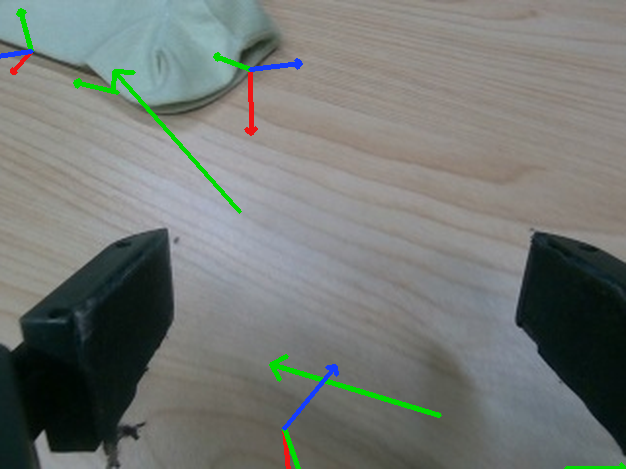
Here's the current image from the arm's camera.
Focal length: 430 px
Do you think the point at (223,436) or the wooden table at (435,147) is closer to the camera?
The point at (223,436)
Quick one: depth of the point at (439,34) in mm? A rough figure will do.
Approximately 197 millimeters
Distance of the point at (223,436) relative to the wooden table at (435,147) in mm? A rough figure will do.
Approximately 121 millimeters
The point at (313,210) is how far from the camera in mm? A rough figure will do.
Approximately 146 millimeters
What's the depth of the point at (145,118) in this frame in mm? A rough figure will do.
Approximately 172 millimeters
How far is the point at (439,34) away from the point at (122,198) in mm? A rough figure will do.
Approximately 157 millimeters
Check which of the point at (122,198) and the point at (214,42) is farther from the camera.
The point at (214,42)
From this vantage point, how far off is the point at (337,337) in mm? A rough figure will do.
Approximately 123 millimeters
